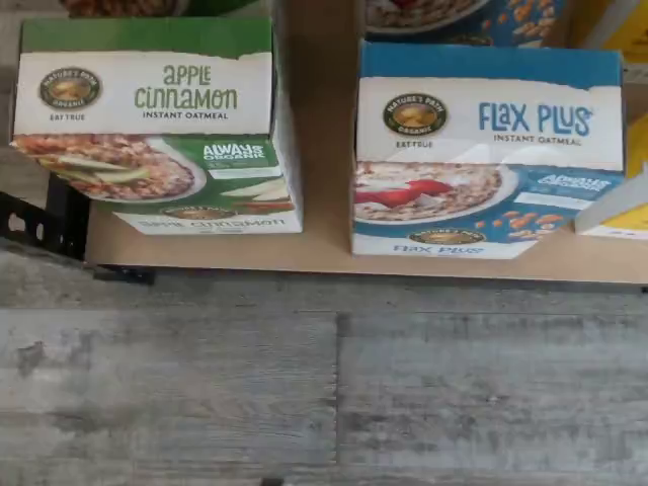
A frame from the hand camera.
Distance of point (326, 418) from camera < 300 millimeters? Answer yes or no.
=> no
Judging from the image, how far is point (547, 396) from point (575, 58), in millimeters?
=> About 335 millimeters, straight-line.
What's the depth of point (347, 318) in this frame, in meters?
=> Its depth is about 0.551 meters.
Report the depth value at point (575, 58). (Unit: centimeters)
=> Roughly 28.9 centimeters from the viewpoint.
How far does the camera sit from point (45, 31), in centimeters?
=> Depth: 29.5 centimeters.
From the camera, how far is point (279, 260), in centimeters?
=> Maybe 48.2 centimeters.
